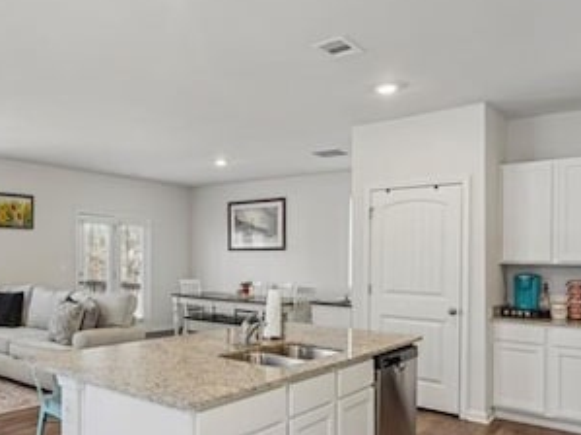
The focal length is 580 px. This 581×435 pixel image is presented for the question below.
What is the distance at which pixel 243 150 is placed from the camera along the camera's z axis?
22.4 feet

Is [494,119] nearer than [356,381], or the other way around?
[356,381]

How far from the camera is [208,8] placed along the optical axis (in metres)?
2.94

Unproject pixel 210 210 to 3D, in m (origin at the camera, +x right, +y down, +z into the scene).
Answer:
(-1.40, -0.12, 9.94)

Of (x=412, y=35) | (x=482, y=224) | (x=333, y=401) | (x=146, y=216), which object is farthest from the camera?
(x=146, y=216)

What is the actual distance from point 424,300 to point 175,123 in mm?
2672

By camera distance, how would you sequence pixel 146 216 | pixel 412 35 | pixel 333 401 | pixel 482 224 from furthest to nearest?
pixel 146 216
pixel 482 224
pixel 412 35
pixel 333 401

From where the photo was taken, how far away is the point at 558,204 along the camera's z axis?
201 inches

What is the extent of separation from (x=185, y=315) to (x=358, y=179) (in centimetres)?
386

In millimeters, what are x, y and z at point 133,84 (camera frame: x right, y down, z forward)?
(-1147, -968, 4112)

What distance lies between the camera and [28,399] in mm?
4693

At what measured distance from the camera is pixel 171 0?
9.24 ft

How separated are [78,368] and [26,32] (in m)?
1.94

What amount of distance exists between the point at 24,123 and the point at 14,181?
2352 mm

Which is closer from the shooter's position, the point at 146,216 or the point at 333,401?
the point at 333,401

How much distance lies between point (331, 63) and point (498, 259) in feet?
7.80

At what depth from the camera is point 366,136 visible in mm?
5612

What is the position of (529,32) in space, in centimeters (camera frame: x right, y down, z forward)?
(123, -99, 355)

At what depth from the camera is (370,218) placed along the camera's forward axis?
18.0 ft

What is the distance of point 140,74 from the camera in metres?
3.90

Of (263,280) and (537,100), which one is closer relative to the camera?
(537,100)

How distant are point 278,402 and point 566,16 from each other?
246cm

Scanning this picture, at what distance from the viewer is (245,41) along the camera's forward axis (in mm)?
3423
